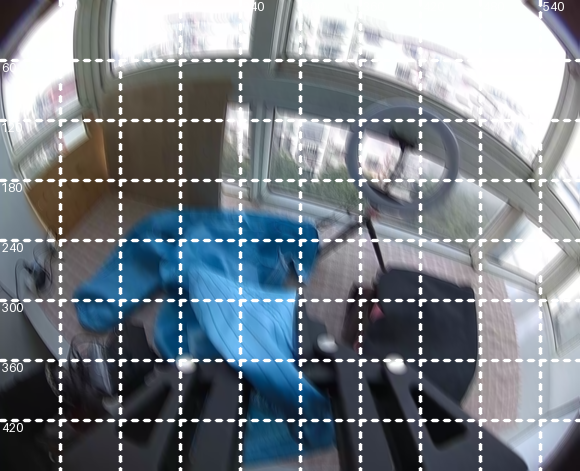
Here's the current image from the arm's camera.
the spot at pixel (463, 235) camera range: 26.4 inches
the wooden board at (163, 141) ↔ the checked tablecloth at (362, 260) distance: 27.0 inches
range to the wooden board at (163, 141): 20.6 inches
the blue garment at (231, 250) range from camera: 22.5 inches
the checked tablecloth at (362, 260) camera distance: 24.8 inches
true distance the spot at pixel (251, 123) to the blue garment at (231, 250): 13.7 inches
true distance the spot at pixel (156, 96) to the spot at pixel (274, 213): 20.8 inches
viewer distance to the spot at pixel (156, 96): 17.3 inches
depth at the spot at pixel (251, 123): 21.0 inches
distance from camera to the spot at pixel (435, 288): 14.0 inches
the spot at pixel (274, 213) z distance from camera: 27.8 inches
